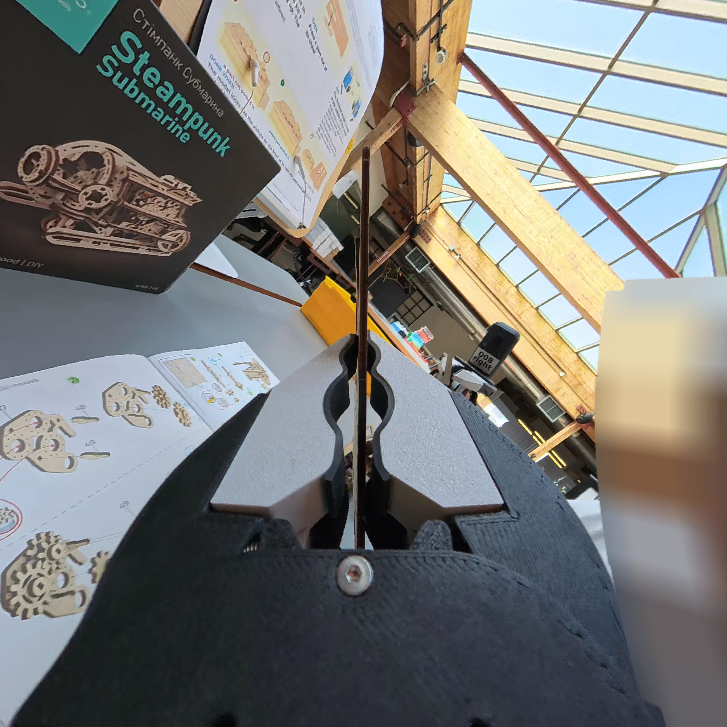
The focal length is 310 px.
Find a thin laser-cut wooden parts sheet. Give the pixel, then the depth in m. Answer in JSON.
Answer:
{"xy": [365, 244], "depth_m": 0.120}

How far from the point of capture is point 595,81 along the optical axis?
419.9 cm

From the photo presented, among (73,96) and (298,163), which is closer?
(73,96)

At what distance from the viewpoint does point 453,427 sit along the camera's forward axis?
0.083m

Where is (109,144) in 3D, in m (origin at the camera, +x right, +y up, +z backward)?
(-0.142, 0.122, -0.170)

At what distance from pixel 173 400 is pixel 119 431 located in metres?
0.047

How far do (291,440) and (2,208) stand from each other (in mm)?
217

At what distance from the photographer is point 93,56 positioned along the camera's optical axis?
0.454ft

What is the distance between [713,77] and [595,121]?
1.236m

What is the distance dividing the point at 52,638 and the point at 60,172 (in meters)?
0.216

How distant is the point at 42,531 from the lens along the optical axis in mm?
121

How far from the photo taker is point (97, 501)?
0.141 meters

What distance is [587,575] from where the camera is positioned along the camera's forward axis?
53 mm

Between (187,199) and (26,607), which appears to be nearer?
(26,607)

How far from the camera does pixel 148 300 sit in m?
0.283

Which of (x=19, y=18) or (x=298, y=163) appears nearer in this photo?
(x=19, y=18)

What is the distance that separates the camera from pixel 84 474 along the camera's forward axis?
0.144 m

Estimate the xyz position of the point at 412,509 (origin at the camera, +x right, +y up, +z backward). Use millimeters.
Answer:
(11, -33, -68)
